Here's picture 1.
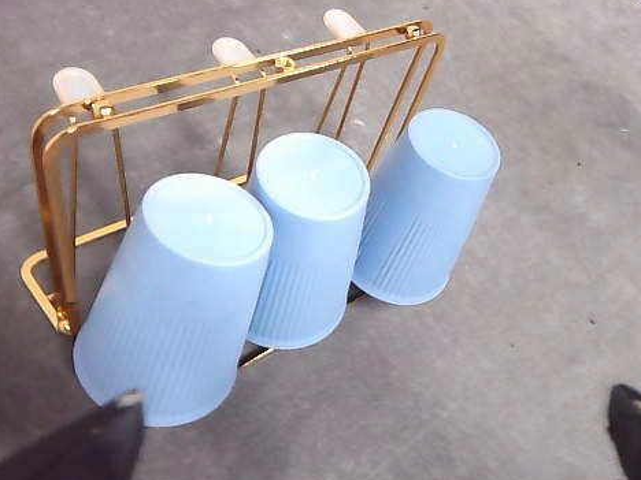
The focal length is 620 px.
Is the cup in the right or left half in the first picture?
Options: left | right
left

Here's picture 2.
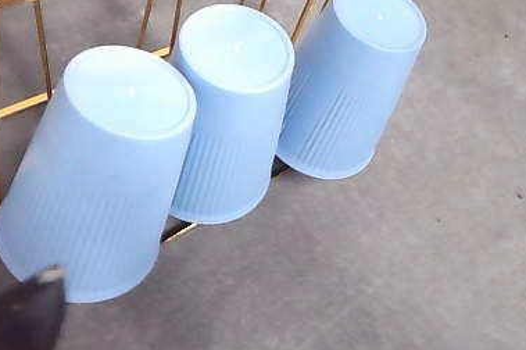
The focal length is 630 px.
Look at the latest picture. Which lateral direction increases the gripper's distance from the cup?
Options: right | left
right

